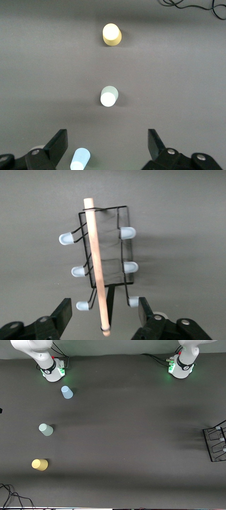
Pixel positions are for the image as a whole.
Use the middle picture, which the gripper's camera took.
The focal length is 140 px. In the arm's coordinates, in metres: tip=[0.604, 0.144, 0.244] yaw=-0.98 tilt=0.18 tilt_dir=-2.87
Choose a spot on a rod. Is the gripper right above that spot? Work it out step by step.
Rod: pixel (96, 266)
Where the gripper would land: (115, 256)
Gap right in the image ≈ -0.022 m
Gap up in the image ≈ 0.029 m (measured parallel to the ground, though from here the point appears below the landing spot)
Image right, in the arm's axes = (cos(yaw), sin(yaw)) = (cos(-0.98), sin(-0.98)) = (0.557, -0.830)
Image up, in the arm's axes = (-sin(yaw), cos(yaw)) = (0.830, 0.557)
Move = gap right × image right + gap up × image up = -0.022 × (0.557, -0.830) + 0.029 × (0.830, 0.557) = (0.012, 0.034) m
Target = tip + move = (0.604, 0.144) + (0.012, 0.034) = (0.616, 0.178) m
Distance to move = √(0.012² + 0.034²) = 0.036 m
Lined up (within 0.02 m)? 0.036 ≥ 0.02, so no
